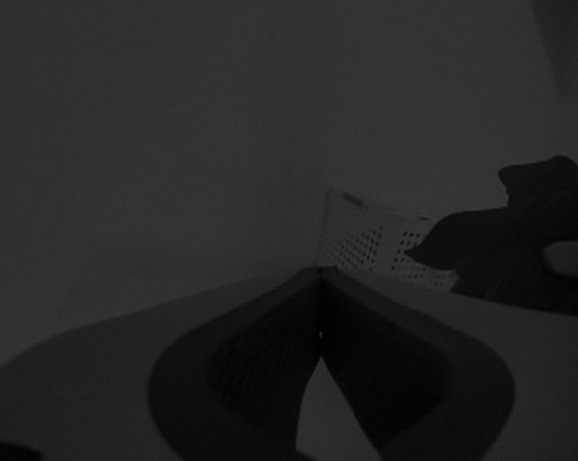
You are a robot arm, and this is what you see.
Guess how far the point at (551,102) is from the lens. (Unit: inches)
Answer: About 35.7 in from the camera.
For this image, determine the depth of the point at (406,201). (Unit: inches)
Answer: The point at (406,201) sits about 31.0 in away.
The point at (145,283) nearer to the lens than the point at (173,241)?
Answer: Yes
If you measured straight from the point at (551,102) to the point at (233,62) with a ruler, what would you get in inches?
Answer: The distance is about 50.7 in.
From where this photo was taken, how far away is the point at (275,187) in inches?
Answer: I'd say 25.2 in.
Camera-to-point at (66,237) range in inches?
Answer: 21.3 in.
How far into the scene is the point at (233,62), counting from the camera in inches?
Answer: The camera is 20.2 in from the point at (233,62).
